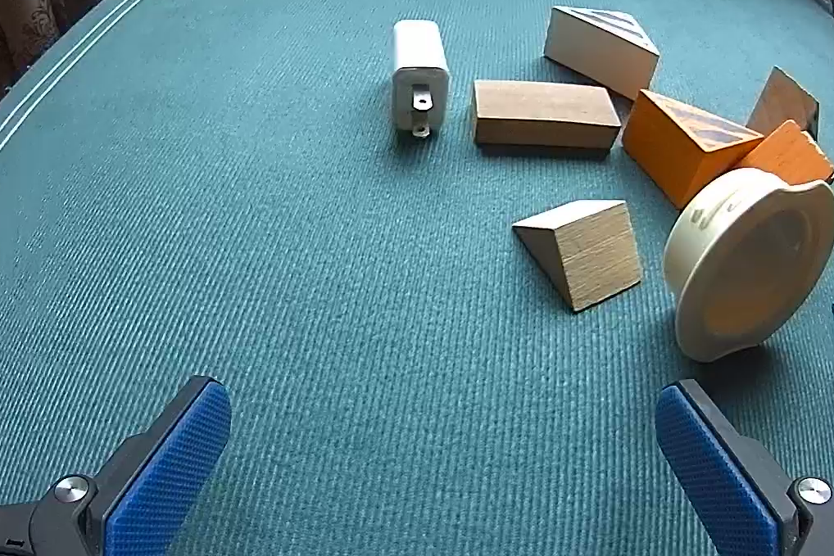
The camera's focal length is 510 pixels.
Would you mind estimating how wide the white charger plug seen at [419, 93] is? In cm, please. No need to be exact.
I'd put it at 2cm.
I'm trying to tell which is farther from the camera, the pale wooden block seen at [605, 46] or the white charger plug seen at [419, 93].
The pale wooden block is deeper.
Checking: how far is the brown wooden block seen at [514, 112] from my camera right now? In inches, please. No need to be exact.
8in or so.
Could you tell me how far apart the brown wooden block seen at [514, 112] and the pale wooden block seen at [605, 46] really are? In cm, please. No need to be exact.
Looks like 7cm.
